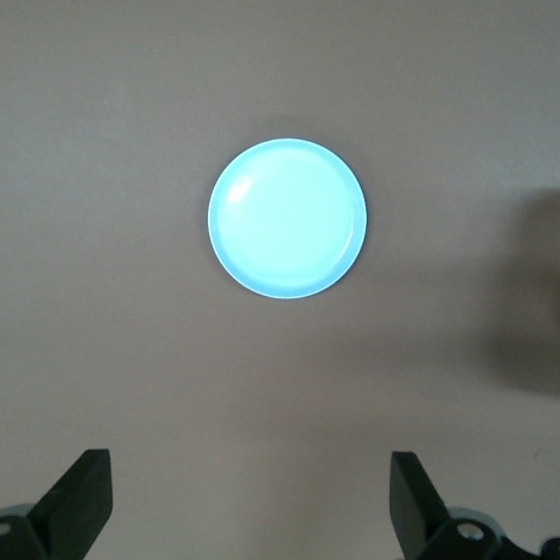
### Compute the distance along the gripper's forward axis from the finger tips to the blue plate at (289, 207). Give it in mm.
The blue plate at (289, 207): 418 mm.

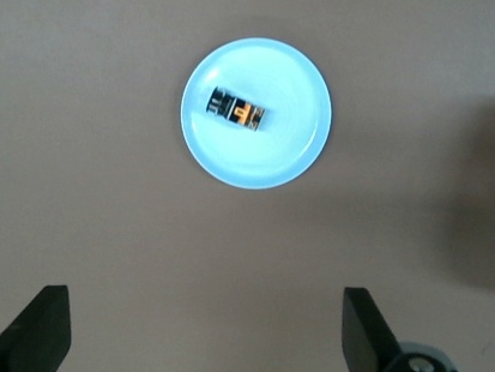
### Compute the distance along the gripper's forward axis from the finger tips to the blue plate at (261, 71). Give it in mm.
The blue plate at (261, 71): 432 mm.

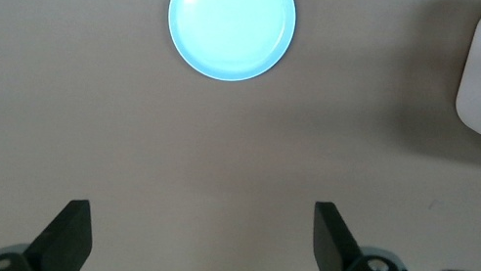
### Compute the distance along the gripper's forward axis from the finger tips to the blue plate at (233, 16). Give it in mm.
The blue plate at (233, 16): 418 mm.

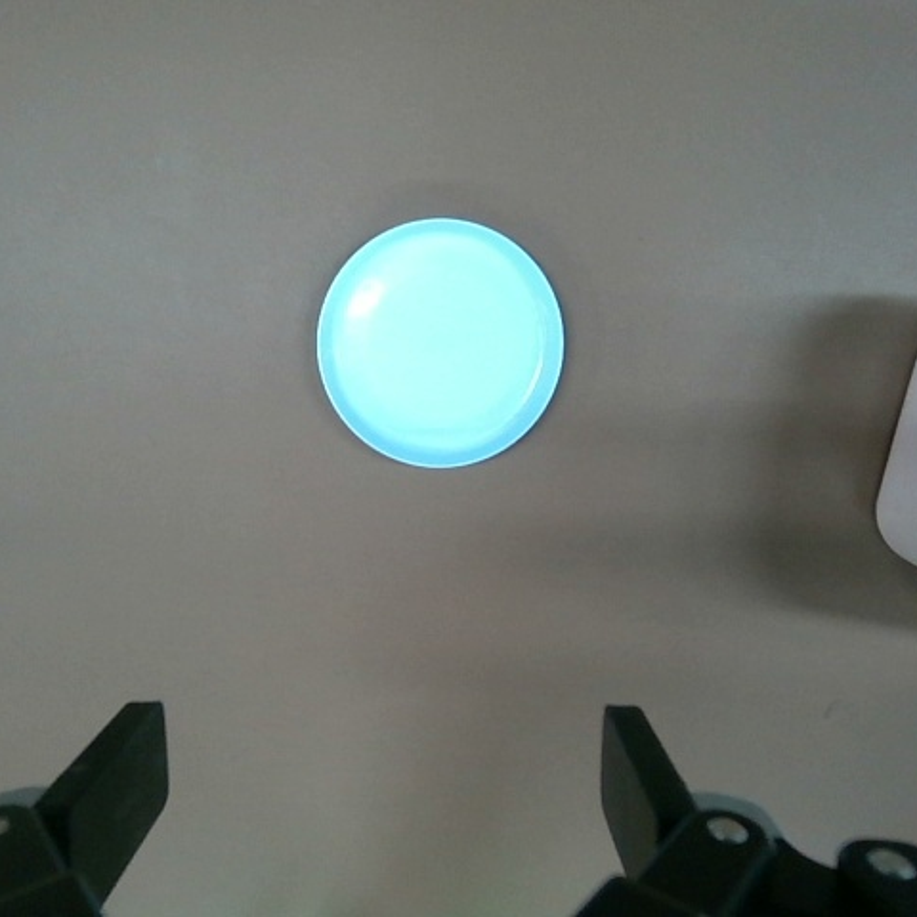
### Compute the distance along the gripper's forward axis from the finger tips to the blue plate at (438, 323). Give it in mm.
The blue plate at (438, 323): 420 mm.

